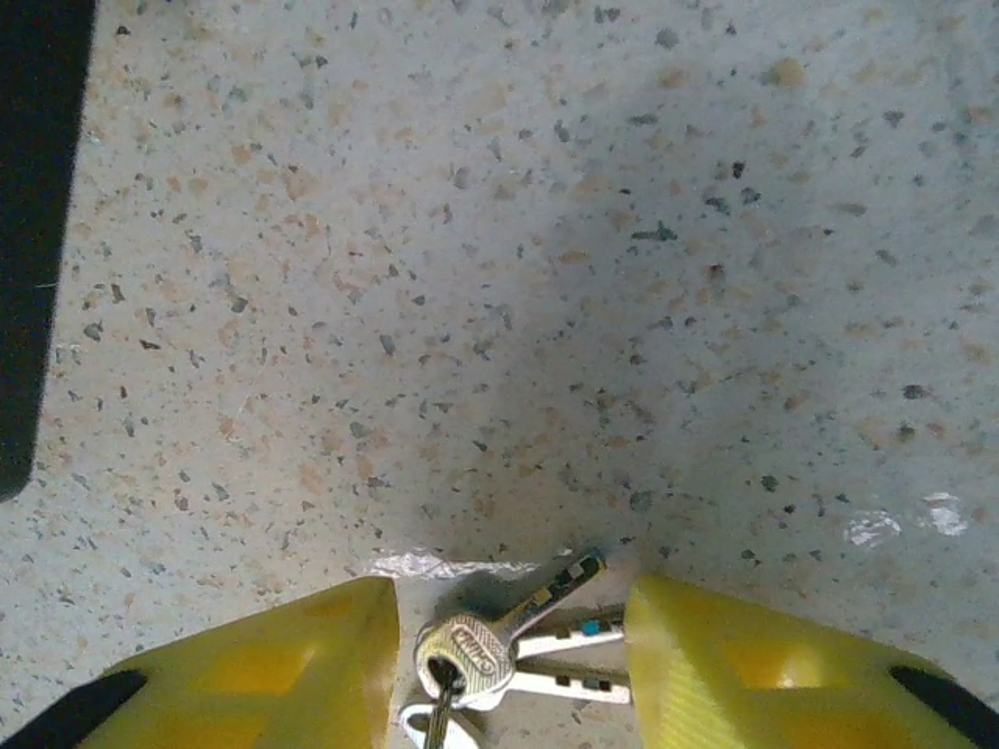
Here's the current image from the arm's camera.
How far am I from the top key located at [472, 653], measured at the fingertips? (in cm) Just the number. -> 1.2
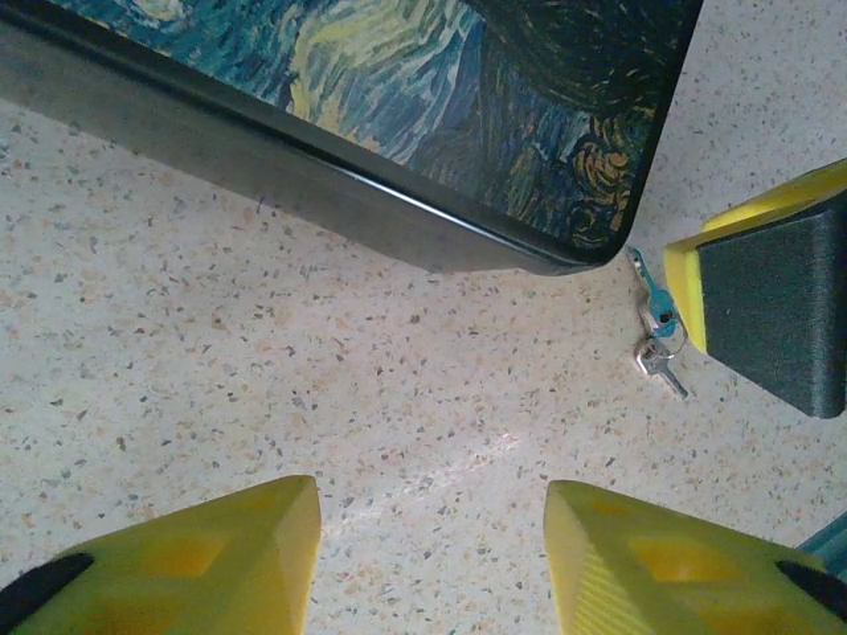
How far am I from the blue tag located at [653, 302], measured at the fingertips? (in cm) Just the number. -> 17.0
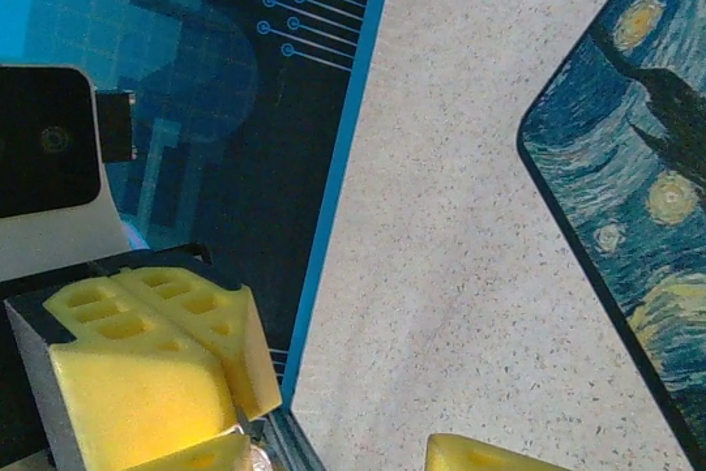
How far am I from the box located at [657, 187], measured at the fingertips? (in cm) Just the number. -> 12.0
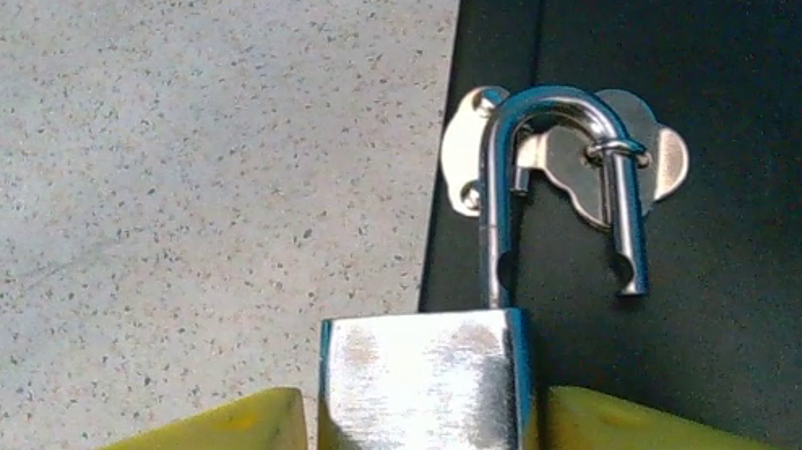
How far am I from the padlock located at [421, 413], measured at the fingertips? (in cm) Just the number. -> 0.7
